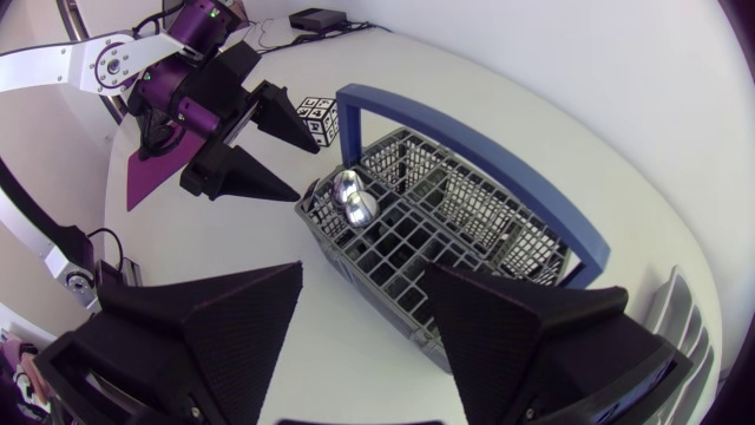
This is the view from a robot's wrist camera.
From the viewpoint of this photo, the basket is 9.6 inches away.
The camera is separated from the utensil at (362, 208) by 8.7 inches.
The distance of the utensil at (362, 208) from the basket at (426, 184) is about 2.6 inches.
